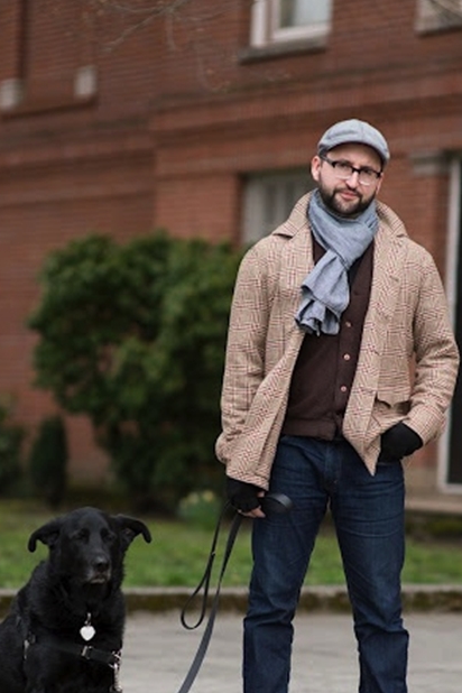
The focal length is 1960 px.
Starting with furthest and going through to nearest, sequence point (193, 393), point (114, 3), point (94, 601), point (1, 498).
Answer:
1. point (1, 498)
2. point (193, 393)
3. point (114, 3)
4. point (94, 601)

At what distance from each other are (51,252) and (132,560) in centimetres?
580

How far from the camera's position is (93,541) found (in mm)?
6133

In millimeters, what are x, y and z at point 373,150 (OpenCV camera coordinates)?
(491, -672, 6752)

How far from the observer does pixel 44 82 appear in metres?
23.4

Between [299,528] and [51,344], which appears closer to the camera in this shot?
[299,528]

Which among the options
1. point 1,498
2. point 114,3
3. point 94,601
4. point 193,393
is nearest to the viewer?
point 94,601

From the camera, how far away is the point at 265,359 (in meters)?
6.78

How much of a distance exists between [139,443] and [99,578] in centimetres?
1306

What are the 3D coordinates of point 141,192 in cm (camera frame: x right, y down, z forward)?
(-100, -173, 2205)

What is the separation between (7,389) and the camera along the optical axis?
23.5 metres

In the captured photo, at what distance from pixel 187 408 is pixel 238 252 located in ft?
5.44

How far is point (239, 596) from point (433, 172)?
23.1 feet

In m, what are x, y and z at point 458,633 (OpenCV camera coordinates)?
(1.42, 1.79, 12.23)

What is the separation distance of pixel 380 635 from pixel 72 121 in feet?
54.8

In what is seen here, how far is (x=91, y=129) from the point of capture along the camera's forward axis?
22.6 metres

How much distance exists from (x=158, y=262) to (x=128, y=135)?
131 inches

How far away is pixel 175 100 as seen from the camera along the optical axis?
21.1 meters

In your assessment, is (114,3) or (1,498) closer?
(114,3)

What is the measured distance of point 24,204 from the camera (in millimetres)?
23539

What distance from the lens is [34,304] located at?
22.9m

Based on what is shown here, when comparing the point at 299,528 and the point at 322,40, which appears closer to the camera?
the point at 299,528

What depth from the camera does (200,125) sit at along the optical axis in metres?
20.7
